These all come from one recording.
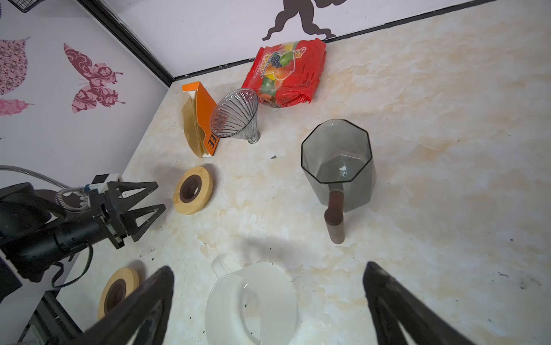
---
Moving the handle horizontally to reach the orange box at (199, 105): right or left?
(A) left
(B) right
(A) left
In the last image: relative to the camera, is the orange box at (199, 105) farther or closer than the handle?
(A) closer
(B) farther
(B) farther
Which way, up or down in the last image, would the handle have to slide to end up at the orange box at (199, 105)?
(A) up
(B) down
(A) up
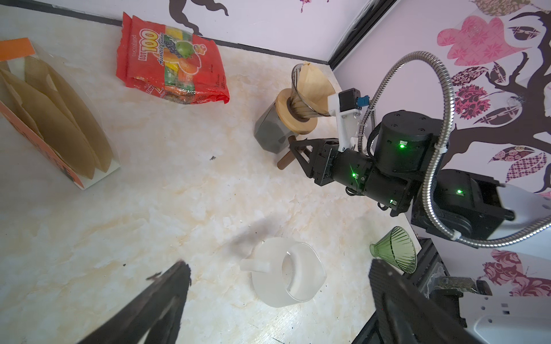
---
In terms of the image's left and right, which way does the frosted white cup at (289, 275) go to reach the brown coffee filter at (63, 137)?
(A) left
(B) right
(A) left
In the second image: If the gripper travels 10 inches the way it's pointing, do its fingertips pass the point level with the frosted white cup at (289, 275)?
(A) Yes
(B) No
(A) Yes
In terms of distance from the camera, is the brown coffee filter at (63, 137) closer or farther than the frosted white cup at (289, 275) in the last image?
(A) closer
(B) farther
(A) closer
